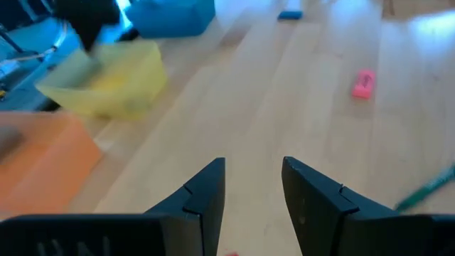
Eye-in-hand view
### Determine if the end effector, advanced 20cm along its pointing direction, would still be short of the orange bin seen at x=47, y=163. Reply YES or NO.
NO

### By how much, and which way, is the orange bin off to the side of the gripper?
22.6cm left

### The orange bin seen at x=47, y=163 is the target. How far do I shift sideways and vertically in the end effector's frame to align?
22.6cm left and 7.4cm down

